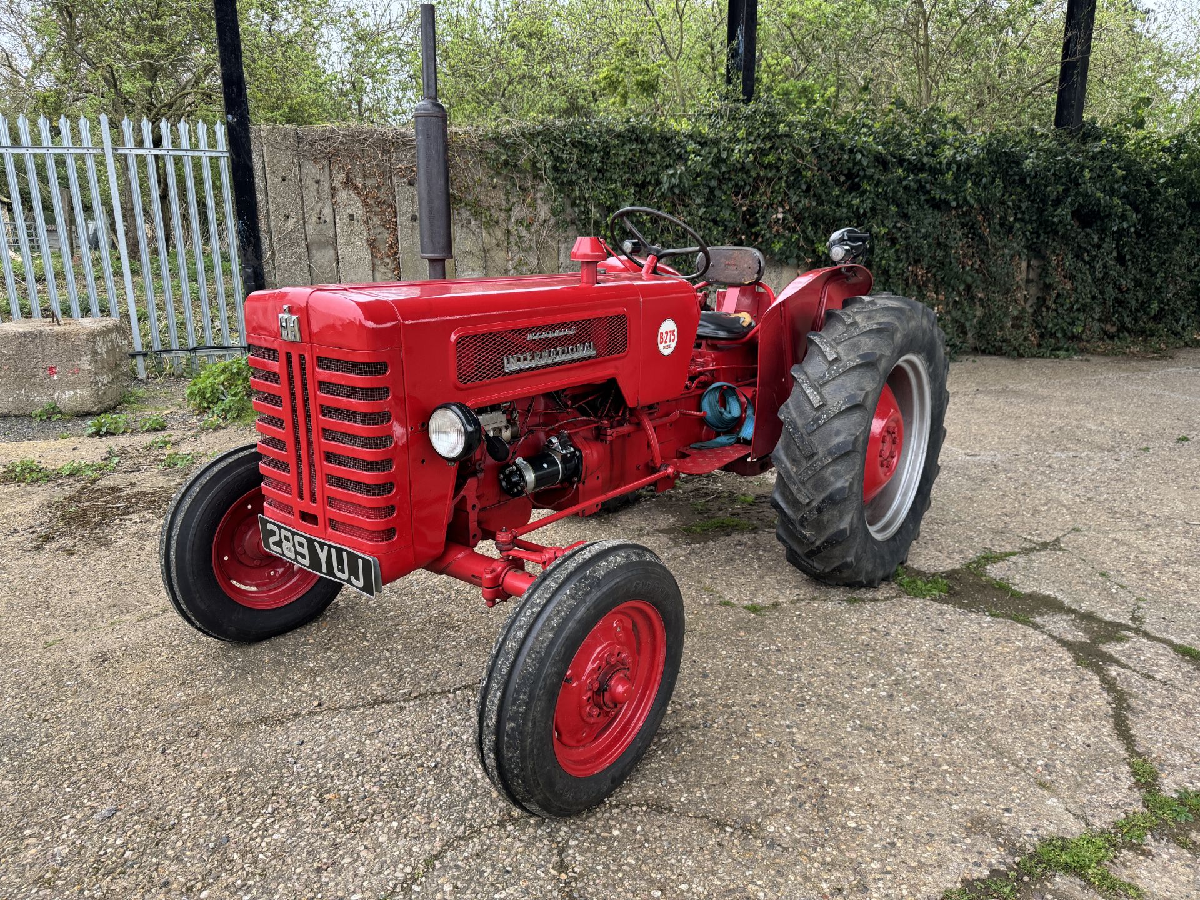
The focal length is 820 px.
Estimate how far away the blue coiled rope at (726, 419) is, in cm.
372.1
